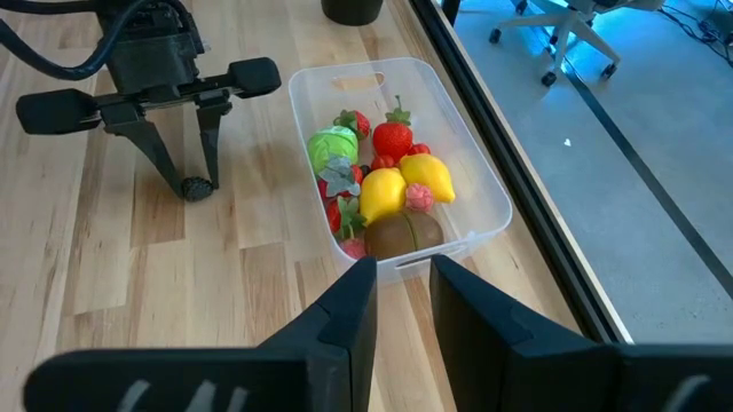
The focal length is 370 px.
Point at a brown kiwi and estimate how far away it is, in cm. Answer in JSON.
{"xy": [400, 234], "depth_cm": 29.6}
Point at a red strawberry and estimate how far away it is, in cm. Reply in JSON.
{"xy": [391, 139], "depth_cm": 35.5}
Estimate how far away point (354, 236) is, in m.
0.317
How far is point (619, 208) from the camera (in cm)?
148.8
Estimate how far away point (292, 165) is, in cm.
37.1
